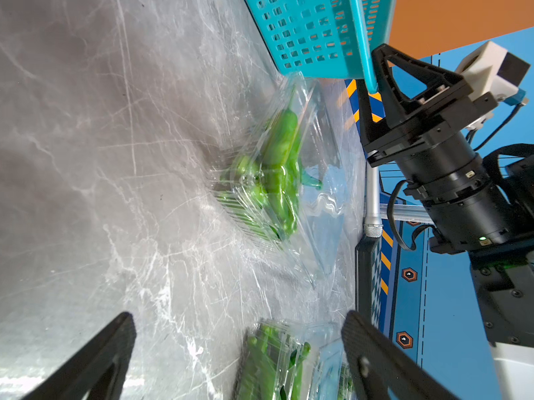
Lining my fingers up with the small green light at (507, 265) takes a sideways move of 242 mm right.
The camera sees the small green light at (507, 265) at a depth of 204 mm.
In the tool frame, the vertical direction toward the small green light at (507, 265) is down.
